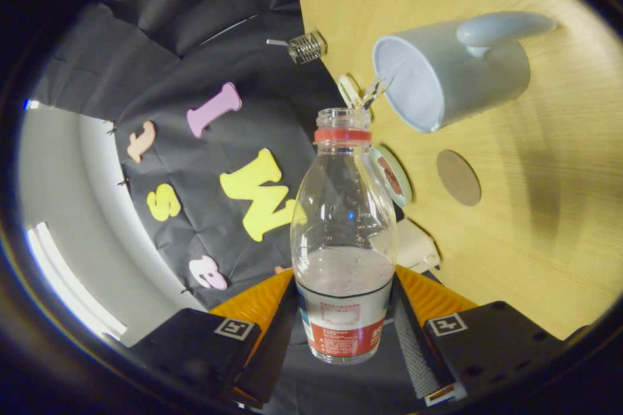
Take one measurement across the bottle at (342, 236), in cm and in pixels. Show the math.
Physical size ~ 5.3 cm
Edges: (291, 236), (394, 236)
Size in pixels = 394 - 291 = 103 px
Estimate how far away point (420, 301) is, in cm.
9.0
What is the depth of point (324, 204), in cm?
10.4
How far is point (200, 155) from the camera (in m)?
0.83
